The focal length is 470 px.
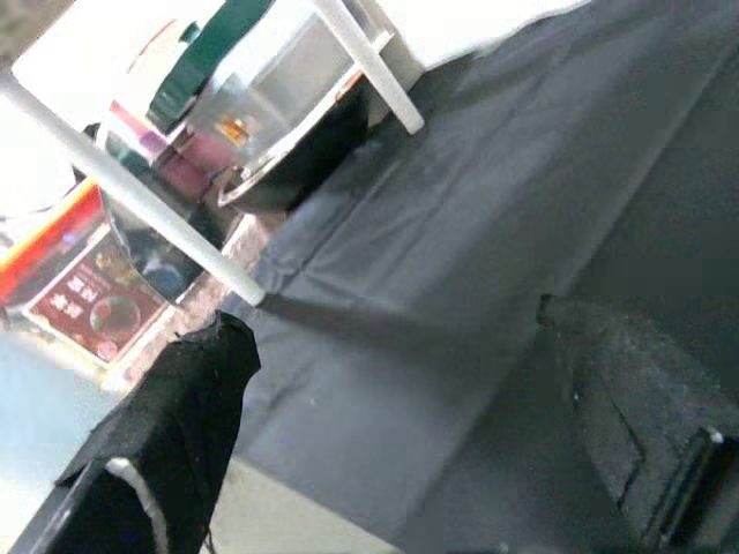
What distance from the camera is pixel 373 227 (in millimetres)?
539

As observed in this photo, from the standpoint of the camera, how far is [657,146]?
31.8 cm

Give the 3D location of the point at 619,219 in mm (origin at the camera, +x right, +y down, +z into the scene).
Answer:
(156, -38, 294)

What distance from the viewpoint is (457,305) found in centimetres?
34.4

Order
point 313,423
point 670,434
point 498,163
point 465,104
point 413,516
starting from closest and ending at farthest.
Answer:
1. point 670,434
2. point 413,516
3. point 313,423
4. point 498,163
5. point 465,104

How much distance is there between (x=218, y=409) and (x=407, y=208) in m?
0.45

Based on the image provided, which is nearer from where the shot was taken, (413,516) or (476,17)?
(413,516)

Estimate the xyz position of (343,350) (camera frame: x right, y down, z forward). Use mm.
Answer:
(-26, 61, 405)

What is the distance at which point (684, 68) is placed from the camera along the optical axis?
1.175ft

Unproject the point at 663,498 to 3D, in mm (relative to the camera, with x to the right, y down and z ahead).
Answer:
(41, 31, 65)

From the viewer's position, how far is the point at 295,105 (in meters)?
0.71

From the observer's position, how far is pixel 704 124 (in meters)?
0.30

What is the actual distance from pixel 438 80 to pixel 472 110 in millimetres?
219

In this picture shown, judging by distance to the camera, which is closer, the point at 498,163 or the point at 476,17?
the point at 498,163

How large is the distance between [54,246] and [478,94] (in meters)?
0.85

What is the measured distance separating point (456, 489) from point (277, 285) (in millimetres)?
422

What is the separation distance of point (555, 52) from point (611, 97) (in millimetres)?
175

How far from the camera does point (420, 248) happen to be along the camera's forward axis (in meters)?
0.44

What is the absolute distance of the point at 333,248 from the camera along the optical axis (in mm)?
574

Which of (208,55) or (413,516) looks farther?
(208,55)

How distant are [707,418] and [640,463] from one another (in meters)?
0.01

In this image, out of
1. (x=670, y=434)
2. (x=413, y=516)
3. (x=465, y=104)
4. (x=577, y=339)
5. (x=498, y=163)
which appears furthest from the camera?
(x=465, y=104)

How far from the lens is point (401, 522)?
0.819ft
